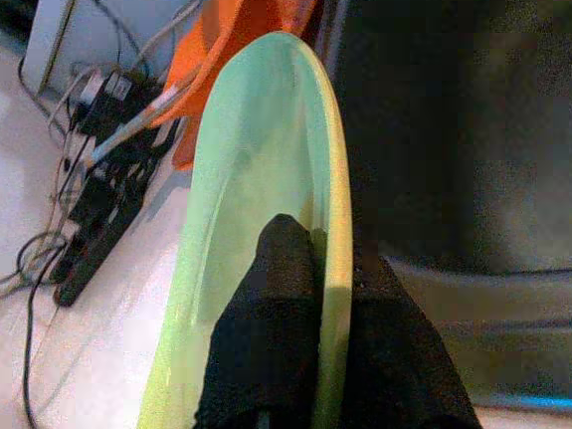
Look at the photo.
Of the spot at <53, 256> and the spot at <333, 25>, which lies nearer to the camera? the spot at <333, 25>
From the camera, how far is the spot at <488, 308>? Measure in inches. 4.4 inches
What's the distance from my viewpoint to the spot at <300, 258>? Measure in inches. 2.8 inches
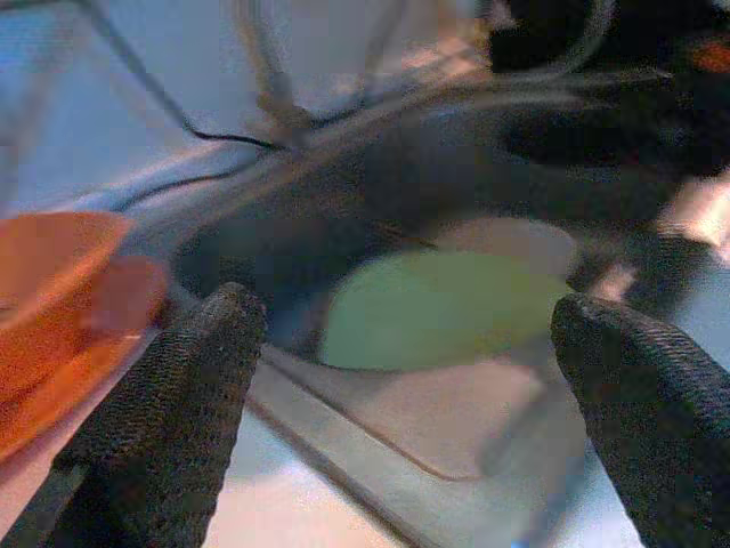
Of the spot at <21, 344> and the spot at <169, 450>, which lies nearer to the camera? the spot at <169, 450>
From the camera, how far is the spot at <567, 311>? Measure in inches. 3.7 inches
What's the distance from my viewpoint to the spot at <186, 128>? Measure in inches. 18.9 inches
